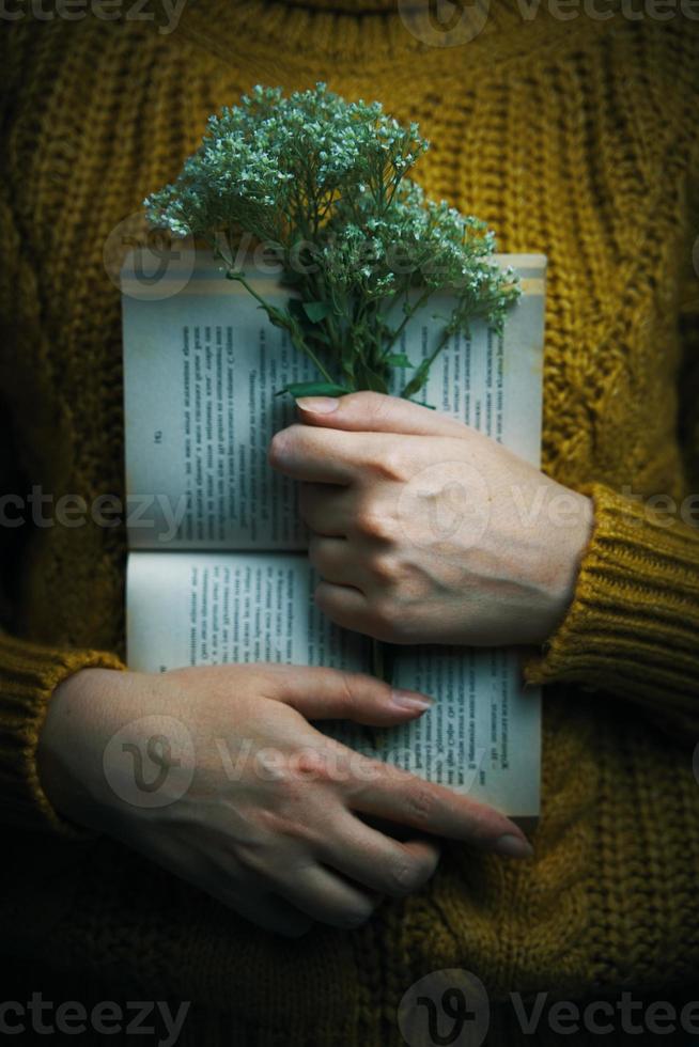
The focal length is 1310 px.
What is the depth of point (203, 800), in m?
0.461
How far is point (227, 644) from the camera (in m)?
0.488
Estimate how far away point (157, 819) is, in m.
0.462
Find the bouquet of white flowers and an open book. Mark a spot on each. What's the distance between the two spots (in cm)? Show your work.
Bouquet of white flowers: pixel (337, 231), depth ≈ 44.7 cm
Open book: pixel (259, 533), depth ≈ 49.0 cm
Offset in the image plane ≈ 10.8 cm
Depth offset = 49.0 - 44.7 = 4.3 cm
Straight-line distance = √(offset in the image plane² + depth offset²) = √(10.8² + 4.3²) = 11.6 cm
